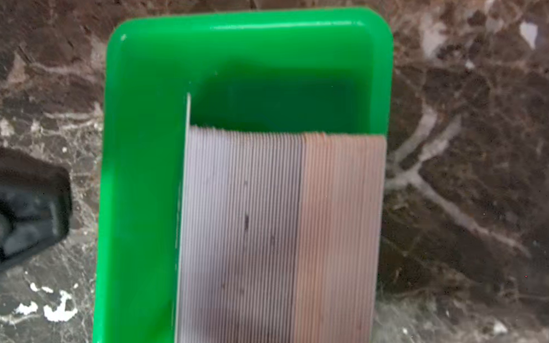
### How far is the surface at (519, 190) away from the surface at (314, 150) (centimetres)? Format: JSON
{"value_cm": 8.1}

### From where this photo was taken, how far away is the surface at (403, 149) (centimetres)? Format: JSON
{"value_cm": 14.2}

### How far is the surface at (483, 114) away from the surface at (42, 322) (centimetres)? Format: JSON
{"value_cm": 22.0}

